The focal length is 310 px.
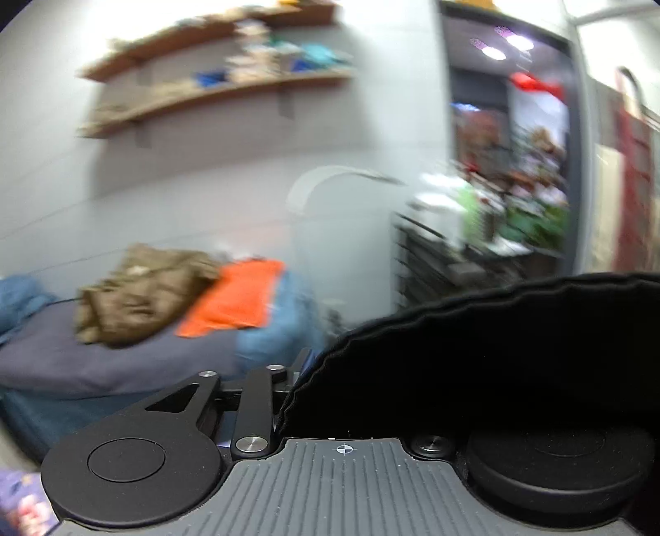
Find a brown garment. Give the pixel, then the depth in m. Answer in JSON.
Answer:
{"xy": [140, 293], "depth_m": 0.742}

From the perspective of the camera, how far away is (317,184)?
4.061 ft

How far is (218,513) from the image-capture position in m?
0.039

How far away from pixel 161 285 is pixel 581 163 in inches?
92.79

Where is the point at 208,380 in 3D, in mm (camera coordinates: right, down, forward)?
(-46, 36, 94)

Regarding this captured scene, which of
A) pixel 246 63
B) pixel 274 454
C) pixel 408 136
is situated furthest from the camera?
pixel 408 136

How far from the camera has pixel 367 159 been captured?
123.6cm

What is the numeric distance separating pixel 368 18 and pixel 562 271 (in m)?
2.124

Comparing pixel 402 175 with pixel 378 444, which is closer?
pixel 378 444

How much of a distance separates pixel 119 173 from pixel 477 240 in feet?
4.612

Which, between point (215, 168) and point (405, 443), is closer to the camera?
point (405, 443)

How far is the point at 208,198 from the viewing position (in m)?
1.153

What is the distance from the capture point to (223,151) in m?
1.103

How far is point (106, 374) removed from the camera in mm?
554

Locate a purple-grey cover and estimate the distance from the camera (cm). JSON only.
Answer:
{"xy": [103, 359], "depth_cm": 56.6}

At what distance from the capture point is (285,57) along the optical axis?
3.041 ft

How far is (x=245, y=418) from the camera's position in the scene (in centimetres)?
7.3

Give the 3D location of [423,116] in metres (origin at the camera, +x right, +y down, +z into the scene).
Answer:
(0.369, -0.717, 1.219)

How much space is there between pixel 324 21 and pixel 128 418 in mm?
1448

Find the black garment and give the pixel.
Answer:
[495, 355]
